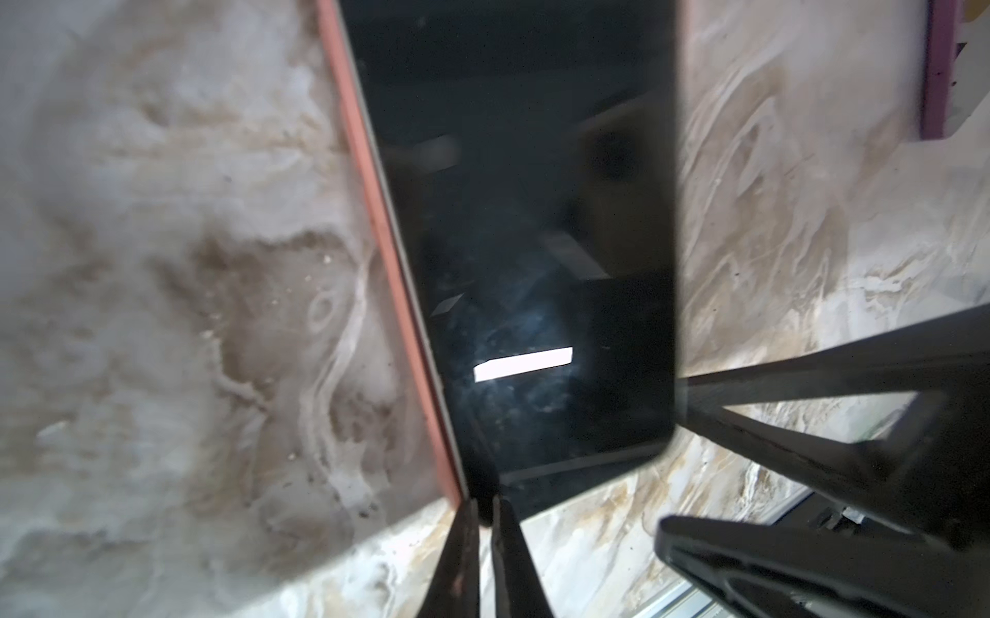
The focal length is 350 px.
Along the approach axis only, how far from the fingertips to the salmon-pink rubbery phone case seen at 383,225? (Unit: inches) 0.6in
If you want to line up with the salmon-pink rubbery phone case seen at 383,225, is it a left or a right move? Left
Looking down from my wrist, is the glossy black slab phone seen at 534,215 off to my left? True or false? False
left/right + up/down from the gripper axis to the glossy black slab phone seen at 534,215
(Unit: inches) 0.5in right, 2.8in up
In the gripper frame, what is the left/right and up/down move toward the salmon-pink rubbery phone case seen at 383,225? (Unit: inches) 0.9in left, 2.8in up
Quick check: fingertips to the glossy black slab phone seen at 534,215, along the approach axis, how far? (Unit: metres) 0.024m
